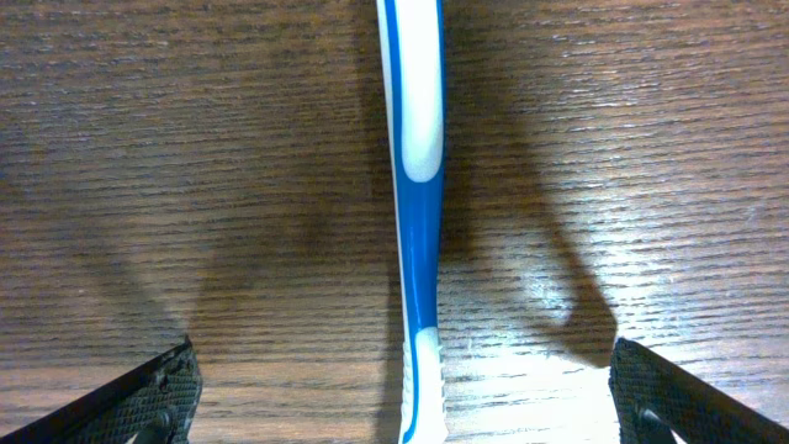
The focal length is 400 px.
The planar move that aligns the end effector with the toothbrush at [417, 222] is 0.5 cm to the right and 3.9 cm up.
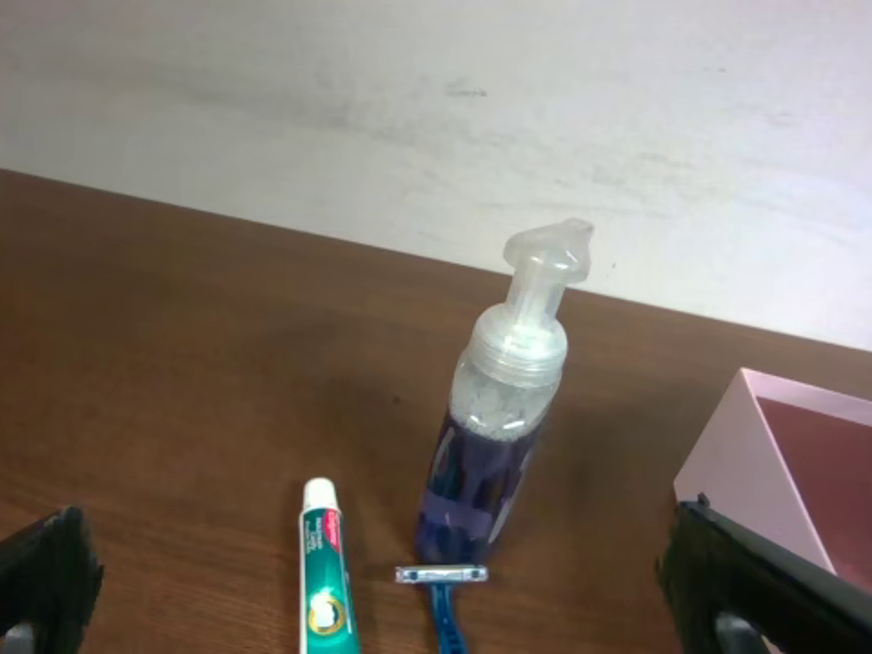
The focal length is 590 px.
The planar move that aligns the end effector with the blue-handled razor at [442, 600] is 2.8 cm to the right and 16.8 cm down.
